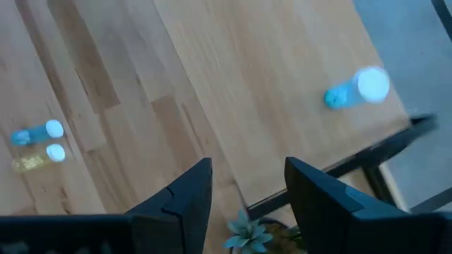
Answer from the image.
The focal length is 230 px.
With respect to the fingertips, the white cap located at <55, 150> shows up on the left side of the frame.
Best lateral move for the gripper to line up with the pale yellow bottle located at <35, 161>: left.
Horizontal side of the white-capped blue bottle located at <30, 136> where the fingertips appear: right
